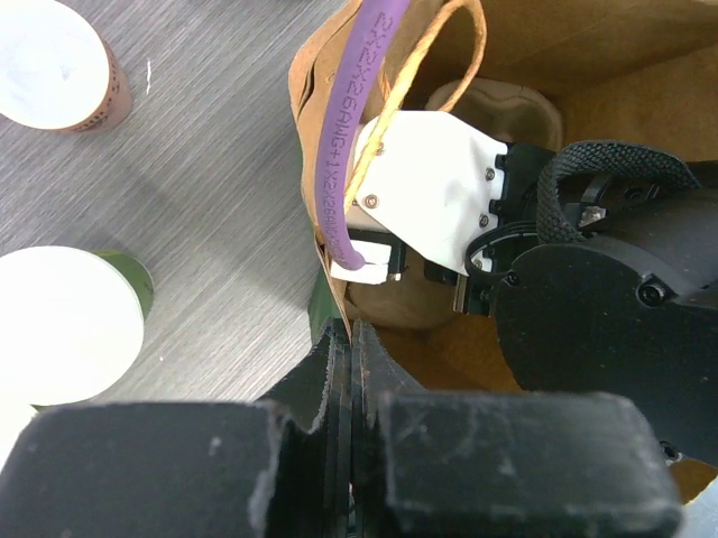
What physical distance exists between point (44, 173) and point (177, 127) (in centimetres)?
10.2

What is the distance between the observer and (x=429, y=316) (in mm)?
355

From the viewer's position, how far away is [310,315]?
1.233 feet

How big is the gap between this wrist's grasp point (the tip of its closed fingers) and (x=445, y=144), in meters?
0.081

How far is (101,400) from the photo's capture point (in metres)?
0.356

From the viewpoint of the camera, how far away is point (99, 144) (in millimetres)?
326

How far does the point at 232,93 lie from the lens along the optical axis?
1.120 ft

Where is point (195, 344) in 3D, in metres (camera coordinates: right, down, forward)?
(-0.137, 0.061, 0.366)

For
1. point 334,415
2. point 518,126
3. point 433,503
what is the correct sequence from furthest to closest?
point 518,126 → point 334,415 → point 433,503

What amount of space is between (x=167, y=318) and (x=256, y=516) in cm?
36.1

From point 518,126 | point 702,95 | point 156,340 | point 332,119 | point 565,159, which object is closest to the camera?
point 332,119

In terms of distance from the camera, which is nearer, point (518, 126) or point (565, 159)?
point (565, 159)

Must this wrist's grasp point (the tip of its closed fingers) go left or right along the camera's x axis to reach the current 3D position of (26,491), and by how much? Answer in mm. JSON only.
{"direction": "left", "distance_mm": 20}

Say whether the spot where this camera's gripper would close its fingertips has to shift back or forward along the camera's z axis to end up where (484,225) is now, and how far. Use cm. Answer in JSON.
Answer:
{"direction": "forward", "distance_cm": 4.5}

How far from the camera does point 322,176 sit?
0.110m

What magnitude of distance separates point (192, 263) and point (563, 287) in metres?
0.303

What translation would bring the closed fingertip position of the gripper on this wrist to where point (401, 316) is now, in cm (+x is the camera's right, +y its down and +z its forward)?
(3.6, 1.8, 20.6)

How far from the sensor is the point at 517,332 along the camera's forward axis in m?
0.138

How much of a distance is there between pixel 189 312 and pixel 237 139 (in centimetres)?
14.5

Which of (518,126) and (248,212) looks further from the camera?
(248,212)

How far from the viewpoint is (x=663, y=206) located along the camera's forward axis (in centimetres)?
12.6

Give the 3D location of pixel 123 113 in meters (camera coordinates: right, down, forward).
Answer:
(-0.166, -0.111, 0.307)

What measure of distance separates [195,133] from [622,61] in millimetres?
287

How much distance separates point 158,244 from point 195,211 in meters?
0.039

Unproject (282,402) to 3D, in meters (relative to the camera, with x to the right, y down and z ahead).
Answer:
(-0.014, 0.023, 0.077)

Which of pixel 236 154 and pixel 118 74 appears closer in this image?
pixel 118 74

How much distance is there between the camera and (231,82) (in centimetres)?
34.0
